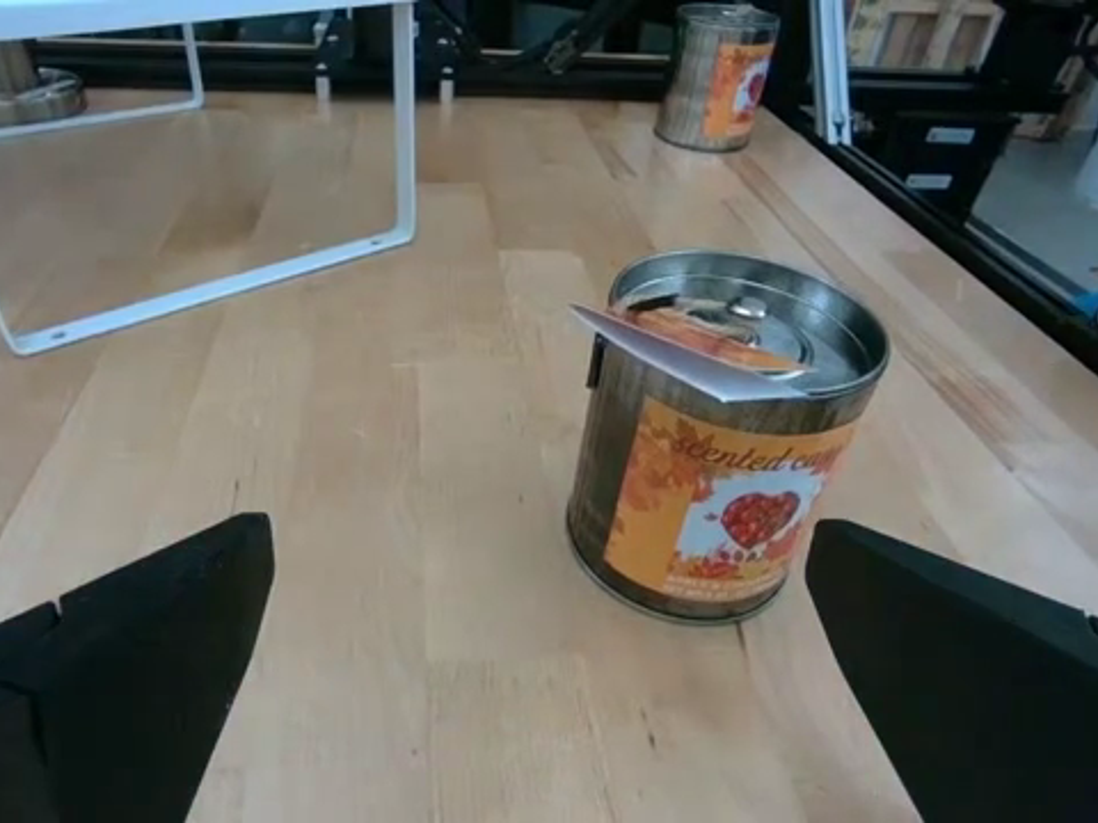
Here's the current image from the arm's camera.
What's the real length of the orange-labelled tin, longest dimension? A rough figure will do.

11 centimeters

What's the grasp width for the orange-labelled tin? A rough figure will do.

7 centimeters

